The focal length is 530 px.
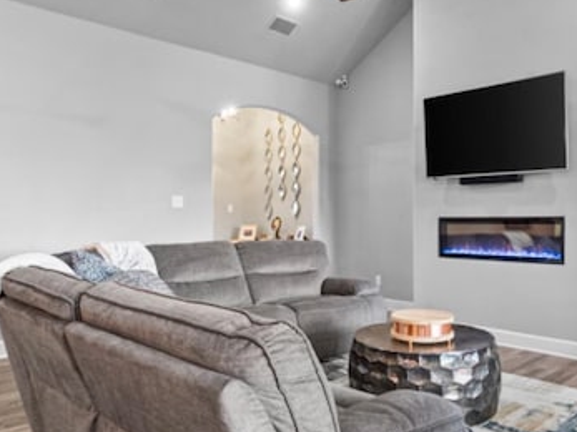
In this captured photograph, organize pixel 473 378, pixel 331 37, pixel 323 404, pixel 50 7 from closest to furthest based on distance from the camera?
pixel 323 404 → pixel 473 378 → pixel 50 7 → pixel 331 37

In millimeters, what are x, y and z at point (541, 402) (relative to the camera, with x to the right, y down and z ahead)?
(1507, 1115, 2963)

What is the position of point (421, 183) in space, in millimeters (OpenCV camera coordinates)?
(1326, -321, 5098)

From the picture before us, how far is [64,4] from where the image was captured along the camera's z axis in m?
4.87

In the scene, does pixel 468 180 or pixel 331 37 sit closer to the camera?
pixel 468 180

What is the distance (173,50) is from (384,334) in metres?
4.00

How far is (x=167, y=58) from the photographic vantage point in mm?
5595

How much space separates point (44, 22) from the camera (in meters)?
4.88

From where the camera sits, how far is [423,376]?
8.10 ft

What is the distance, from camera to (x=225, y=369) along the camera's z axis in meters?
1.26

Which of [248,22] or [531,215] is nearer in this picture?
[531,215]

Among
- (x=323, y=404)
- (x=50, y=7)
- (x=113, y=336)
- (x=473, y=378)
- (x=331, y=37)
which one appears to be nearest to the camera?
(x=323, y=404)

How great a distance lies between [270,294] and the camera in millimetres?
4252

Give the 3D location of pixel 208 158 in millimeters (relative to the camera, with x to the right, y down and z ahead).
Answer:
(-831, -618, 5879)

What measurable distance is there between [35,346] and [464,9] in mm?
4350

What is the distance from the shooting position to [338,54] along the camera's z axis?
6.47 meters

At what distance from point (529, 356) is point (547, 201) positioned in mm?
1273

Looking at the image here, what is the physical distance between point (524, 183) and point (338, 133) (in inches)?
125

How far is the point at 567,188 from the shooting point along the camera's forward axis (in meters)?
4.02

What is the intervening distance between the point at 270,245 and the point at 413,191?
1.92 meters

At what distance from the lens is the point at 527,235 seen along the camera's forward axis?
4.28 metres

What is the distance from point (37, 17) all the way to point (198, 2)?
4.51ft

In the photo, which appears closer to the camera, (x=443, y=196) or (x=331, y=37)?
(x=443, y=196)
